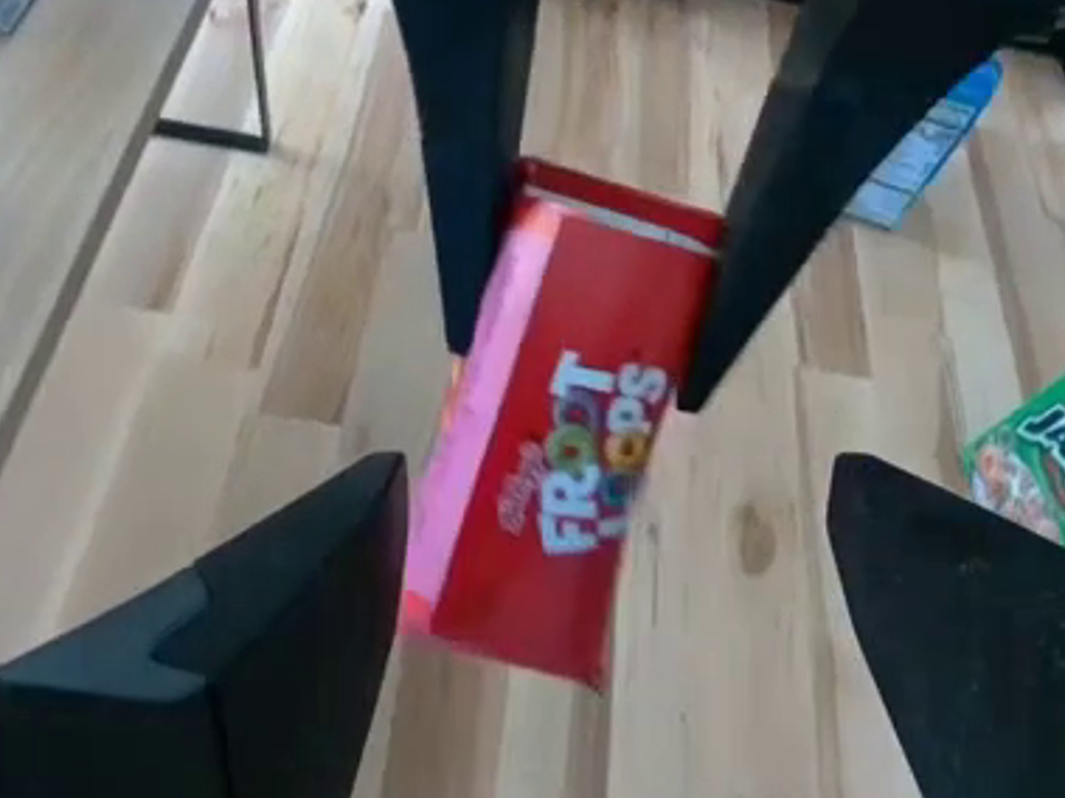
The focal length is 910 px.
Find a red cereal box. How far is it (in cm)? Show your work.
Location: (602, 276)
Endpoints: (491, 656), (616, 186)
Size in the image = √((616 - 491)² + (656 - 186)²) = 486 px
True size ≈ 7.0 cm
Depth = focal length · true size / size in the image = 910 · 7.0 / 486 = 13.1 cm
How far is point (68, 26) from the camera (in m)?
0.321
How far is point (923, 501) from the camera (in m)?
0.091
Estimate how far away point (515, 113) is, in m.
0.138
